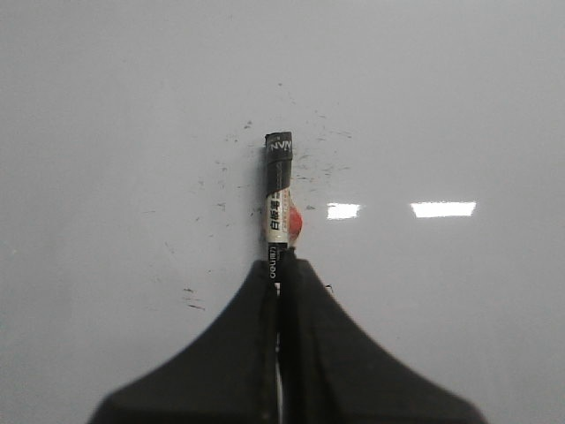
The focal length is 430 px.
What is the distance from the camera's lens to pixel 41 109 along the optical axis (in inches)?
13.77

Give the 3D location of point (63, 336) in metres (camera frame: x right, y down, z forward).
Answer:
(-0.164, 0.108, 0.326)

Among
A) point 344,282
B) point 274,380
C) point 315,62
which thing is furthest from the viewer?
point 315,62

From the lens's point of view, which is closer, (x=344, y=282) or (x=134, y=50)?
(x=344, y=282)

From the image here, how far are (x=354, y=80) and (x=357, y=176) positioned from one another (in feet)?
0.251

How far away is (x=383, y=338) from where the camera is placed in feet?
1.034

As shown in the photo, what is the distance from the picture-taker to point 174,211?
336 mm

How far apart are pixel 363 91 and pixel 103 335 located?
0.271m

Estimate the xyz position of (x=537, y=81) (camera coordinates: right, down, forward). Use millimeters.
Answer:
(196, -85, 337)

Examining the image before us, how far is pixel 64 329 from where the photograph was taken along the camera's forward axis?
1.071 feet

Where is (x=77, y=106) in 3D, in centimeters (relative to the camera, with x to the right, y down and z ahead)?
(-16.5, -6.9, 34.9)

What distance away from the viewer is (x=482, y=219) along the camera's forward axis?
12.77 inches

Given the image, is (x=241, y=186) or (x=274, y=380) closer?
(x=274, y=380)

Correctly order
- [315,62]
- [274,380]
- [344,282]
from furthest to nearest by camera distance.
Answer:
[315,62]
[344,282]
[274,380]

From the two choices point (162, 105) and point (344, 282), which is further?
point (162, 105)

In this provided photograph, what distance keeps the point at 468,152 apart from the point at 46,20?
1.161 feet

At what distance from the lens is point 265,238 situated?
328 mm

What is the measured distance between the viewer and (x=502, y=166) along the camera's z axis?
33.0cm

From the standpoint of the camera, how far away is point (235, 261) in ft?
1.077

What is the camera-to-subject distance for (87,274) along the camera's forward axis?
0.331 meters

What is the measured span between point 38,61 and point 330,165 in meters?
0.251

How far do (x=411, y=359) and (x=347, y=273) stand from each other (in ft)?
0.246

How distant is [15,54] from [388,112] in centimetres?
30.5
